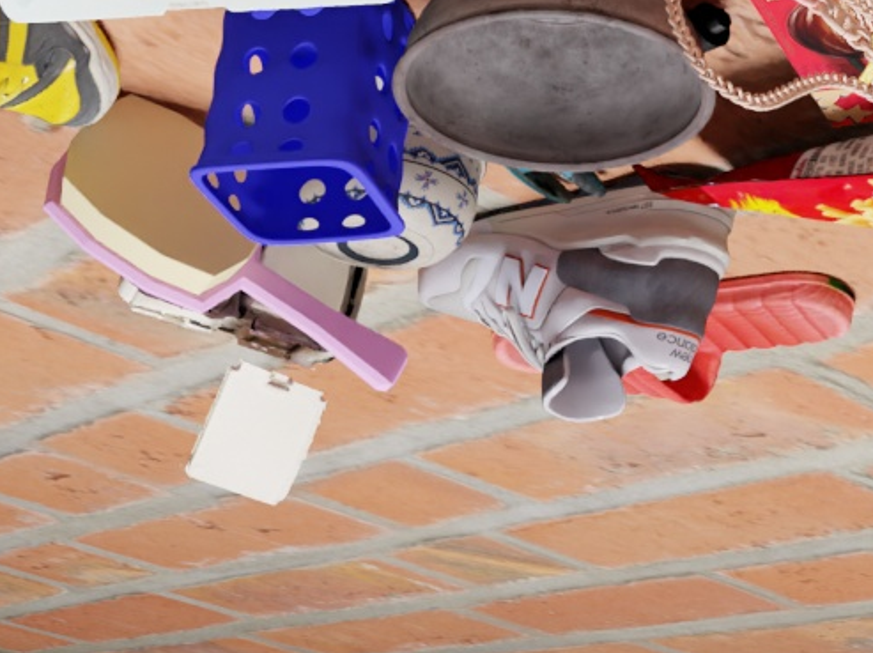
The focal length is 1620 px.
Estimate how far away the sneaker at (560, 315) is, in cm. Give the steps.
Opposite edges: (417, 291), (718, 291)
Physical span parallel to the image plane ≈ 18.0 cm
Span in pixels = 718 - 417 = 301 px
Depth = focal length × physical span / span in pixels = 1620 × 18.0 / 301 = 96.9 cm
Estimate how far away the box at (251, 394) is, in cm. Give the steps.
Opposite edges: (273, 248), (273, 505)
Physical span parallel to the image plane ≈ 15.4 cm
Span in pixels = 505 - 248 = 257 px
Depth = focal length × physical span / span in pixels = 1620 × 15.4 / 257 = 97.1 cm
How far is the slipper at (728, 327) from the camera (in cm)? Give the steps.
Opposite edges: (506, 364), (845, 282)
Physical span parallel to the image plane ≈ 23.4 cm
Span in pixels = √((845 - 506)² + (364 - 282)²) = 349 px
Depth = focal length × physical span / span in pixels = 1620 × 23.4 / 349 = 108.6 cm
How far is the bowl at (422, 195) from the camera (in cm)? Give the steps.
Opposite edges: (458, 154), (367, 267)
Physical span parallel to the image plane ≈ 8.4 cm
Span in pixels = √((458 - 367)² + (267 - 154)²) = 145 px
Depth = focal length × physical span / span in pixels = 1620 × 8.4 / 145 = 93.8 cm
